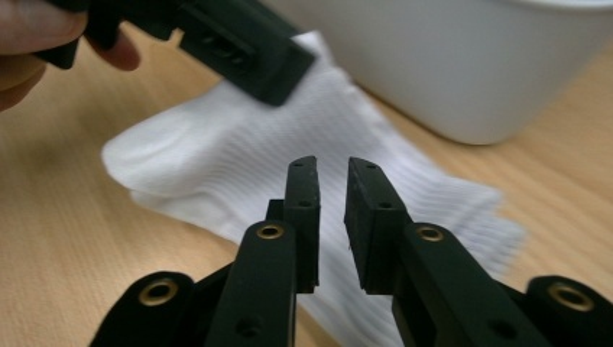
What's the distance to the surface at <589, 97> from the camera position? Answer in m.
approx. 0.180 metres
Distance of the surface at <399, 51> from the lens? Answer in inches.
approx. 5.9 inches
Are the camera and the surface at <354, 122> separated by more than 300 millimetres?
no
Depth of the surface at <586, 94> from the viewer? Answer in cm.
approx. 18.1 centimetres
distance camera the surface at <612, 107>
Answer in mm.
approx. 175 millimetres
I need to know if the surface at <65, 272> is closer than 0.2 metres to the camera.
yes
